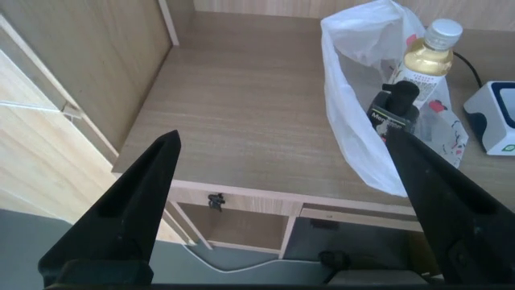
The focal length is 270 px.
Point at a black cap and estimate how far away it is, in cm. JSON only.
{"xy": [405, 91], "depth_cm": 34.8}
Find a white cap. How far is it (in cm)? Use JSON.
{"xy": [444, 31], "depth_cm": 34.0}
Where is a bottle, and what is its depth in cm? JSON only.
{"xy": [424, 65], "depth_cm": 36.2}
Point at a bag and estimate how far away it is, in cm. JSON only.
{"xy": [371, 31], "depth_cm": 49.4}
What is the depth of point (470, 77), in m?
0.56
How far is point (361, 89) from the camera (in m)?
0.53
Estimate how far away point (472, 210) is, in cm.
8.3
